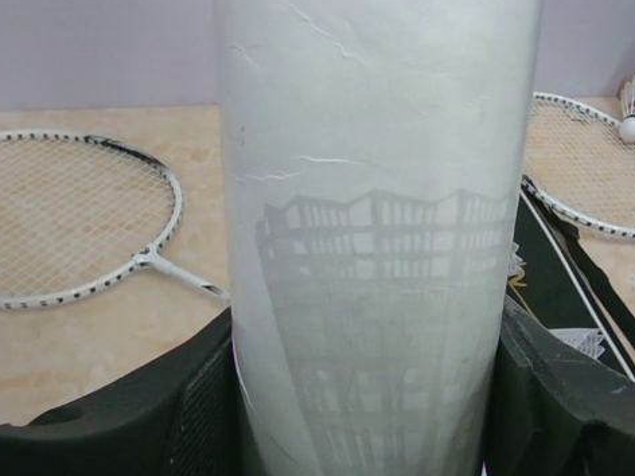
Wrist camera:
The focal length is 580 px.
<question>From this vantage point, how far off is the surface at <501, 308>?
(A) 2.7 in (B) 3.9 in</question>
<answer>(B)</answer>
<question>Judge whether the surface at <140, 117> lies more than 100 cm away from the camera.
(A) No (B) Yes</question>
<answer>(A)</answer>
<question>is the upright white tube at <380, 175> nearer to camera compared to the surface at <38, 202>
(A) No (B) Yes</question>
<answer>(B)</answer>
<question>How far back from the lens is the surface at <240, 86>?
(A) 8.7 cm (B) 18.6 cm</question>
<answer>(A)</answer>
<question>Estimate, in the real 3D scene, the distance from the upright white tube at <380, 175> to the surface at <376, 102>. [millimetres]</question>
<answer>10 mm.</answer>
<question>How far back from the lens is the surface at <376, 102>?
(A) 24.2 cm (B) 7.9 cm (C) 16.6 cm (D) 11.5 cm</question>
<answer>(B)</answer>
